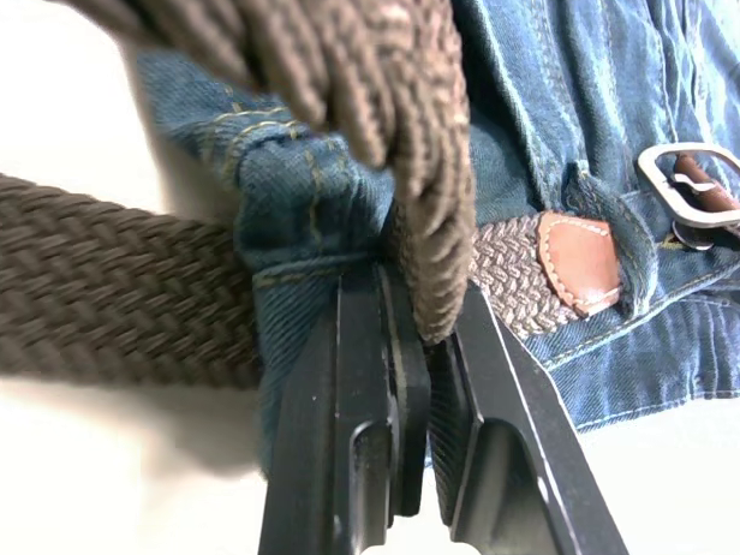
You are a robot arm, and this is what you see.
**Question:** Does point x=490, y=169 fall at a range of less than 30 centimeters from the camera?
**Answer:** yes

